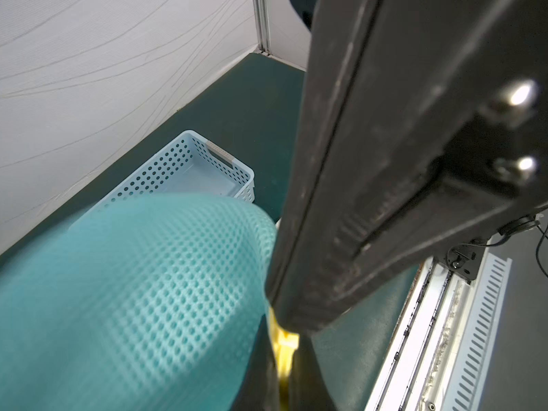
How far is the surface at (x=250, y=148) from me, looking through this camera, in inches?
23.4 in
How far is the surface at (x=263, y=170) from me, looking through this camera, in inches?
22.0 in
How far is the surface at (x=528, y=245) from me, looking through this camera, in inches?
16.9 in
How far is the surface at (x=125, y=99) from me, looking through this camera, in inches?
22.7 in
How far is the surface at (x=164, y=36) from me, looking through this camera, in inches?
22.5 in
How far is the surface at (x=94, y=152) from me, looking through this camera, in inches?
22.9 in
